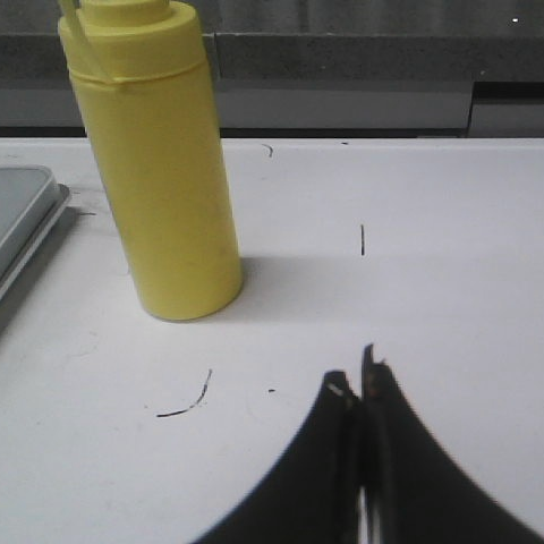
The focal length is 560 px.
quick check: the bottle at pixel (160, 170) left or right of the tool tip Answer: Left
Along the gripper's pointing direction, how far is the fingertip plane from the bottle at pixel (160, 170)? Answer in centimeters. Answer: Around 16.6 centimeters
